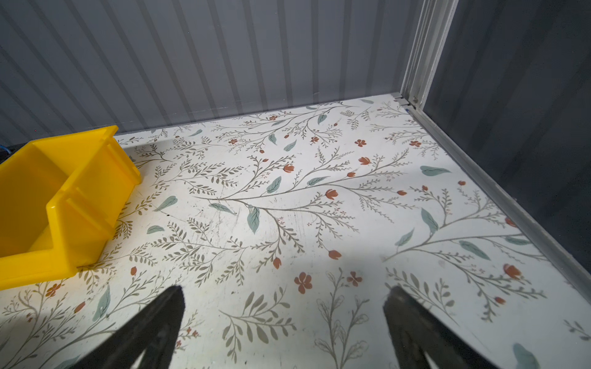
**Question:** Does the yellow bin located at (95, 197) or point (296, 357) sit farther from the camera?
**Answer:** The yellow bin located at (95, 197).

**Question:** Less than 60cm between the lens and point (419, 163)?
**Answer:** Yep.

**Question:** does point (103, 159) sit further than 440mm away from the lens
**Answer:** Nope.

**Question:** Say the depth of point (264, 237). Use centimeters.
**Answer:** 22.7cm.

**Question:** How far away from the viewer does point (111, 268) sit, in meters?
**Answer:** 0.225m.

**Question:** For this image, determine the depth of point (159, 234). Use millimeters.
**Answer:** 249mm.

